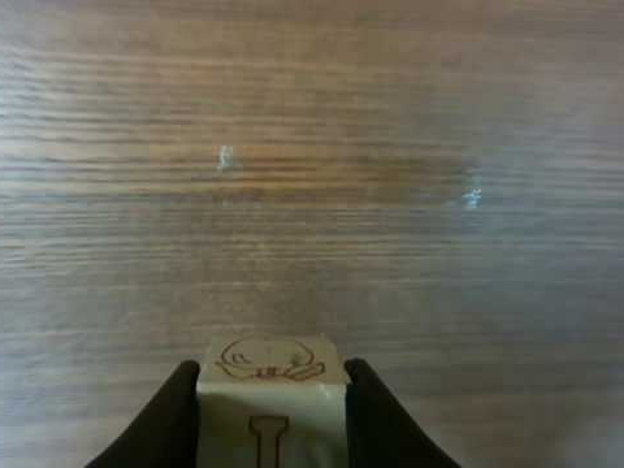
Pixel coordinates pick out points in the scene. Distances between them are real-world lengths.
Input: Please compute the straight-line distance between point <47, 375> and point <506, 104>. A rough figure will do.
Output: Somewhere around 180 millimeters.
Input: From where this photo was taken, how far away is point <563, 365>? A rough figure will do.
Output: Close to 177 millimeters.
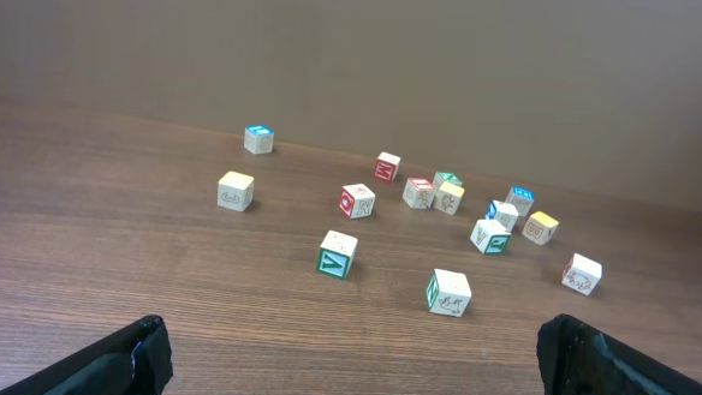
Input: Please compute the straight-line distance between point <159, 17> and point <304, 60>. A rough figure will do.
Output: Somewhere around 197 millimeters.
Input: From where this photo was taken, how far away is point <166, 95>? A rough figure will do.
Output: Close to 573 millimeters.
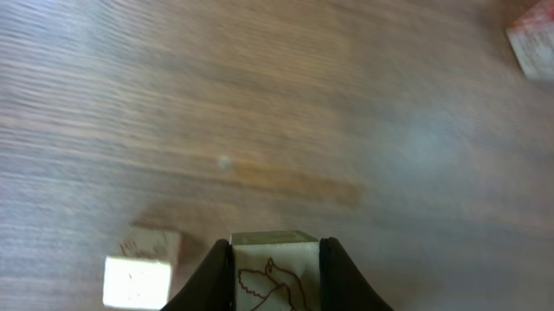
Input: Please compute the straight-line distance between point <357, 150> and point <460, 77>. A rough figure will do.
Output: Somewhere around 73 millimeters.
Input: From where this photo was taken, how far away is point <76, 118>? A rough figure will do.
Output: Close to 139 millimeters.
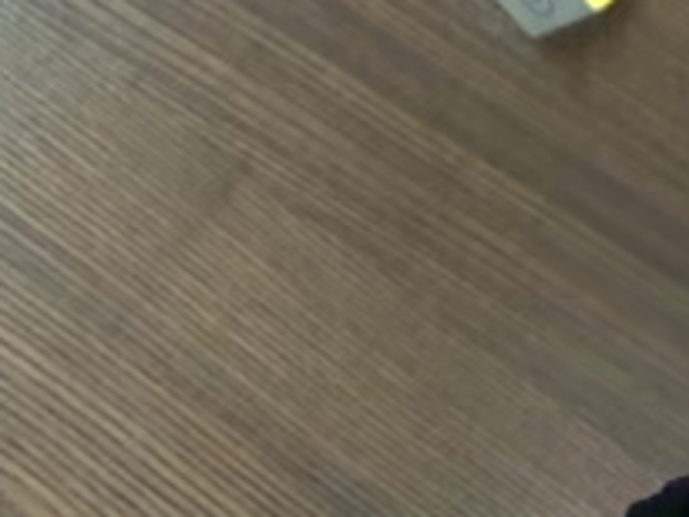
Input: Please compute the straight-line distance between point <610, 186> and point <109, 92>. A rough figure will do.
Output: Somewhere around 126 millimeters.
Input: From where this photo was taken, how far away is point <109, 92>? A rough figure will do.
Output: Close to 250 millimeters.
